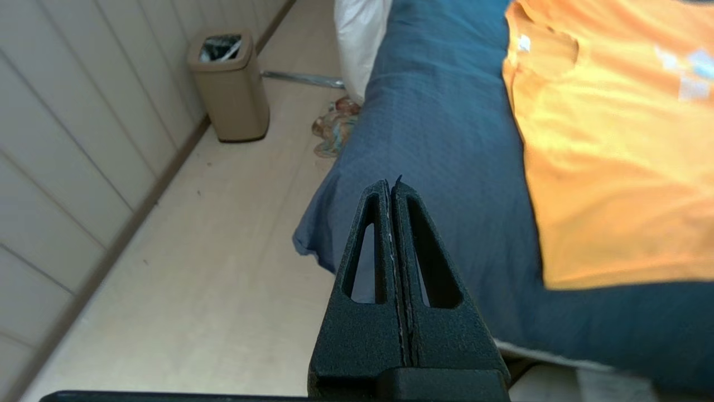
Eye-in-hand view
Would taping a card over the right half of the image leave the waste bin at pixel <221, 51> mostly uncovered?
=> yes
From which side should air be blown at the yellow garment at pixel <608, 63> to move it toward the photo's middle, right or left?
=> right
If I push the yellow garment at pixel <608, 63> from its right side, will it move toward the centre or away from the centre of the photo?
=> toward the centre
